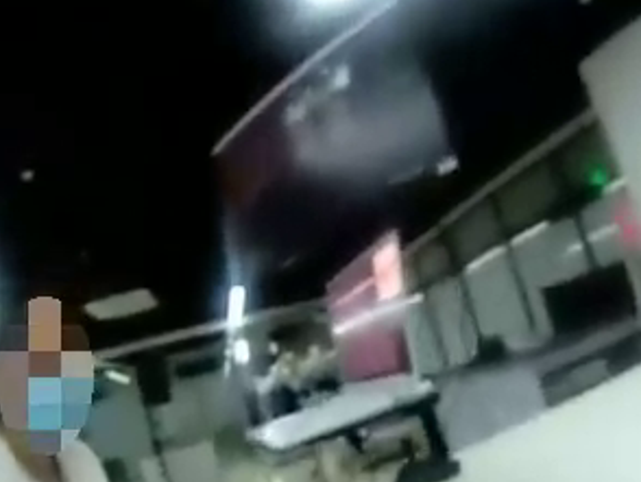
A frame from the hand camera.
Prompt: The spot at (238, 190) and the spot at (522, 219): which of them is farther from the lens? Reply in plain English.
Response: Farther: the spot at (522, 219)

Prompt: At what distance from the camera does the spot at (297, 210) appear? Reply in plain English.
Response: It's roughly 88.3 cm from the lens.

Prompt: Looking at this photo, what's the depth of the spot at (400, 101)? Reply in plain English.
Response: That's 71.1 cm.

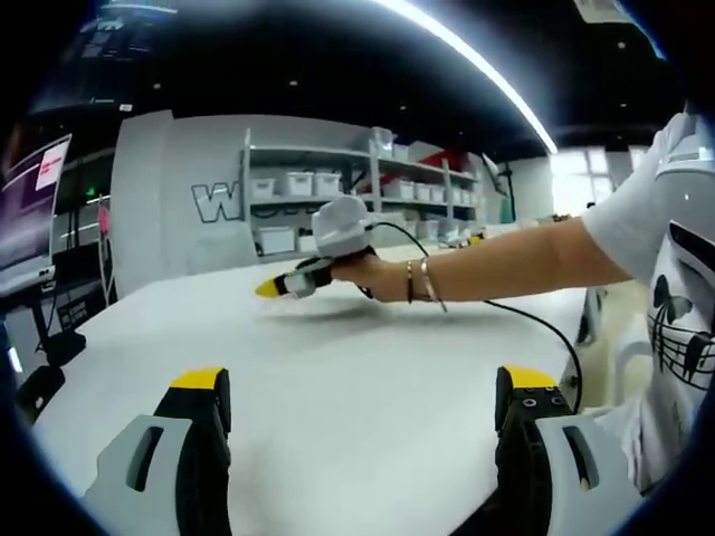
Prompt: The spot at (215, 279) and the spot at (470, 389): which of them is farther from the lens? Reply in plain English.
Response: Farther: the spot at (215, 279)

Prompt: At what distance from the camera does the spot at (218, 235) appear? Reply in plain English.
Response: It's roughly 121.7 cm from the lens.

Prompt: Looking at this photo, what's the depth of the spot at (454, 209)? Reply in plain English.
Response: That's 372.9 cm.

